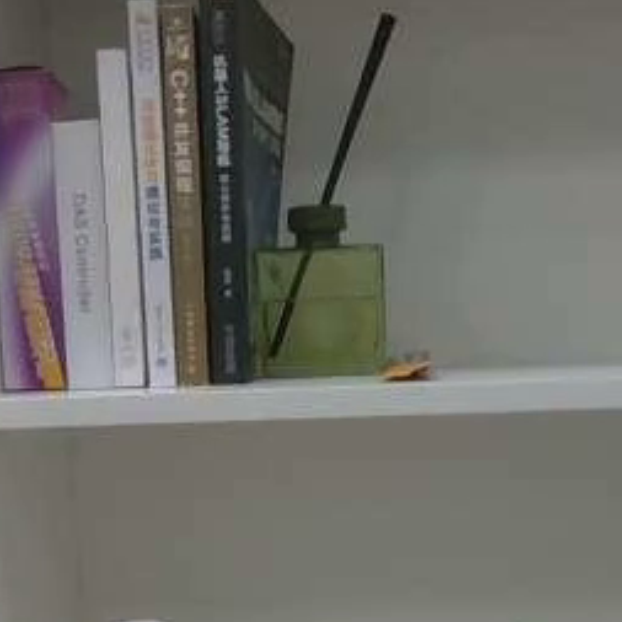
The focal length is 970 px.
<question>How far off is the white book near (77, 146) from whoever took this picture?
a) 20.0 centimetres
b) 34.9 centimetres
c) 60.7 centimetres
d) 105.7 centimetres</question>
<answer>c)</answer>
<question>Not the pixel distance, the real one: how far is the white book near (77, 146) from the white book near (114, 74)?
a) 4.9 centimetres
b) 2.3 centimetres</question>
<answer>a)</answer>
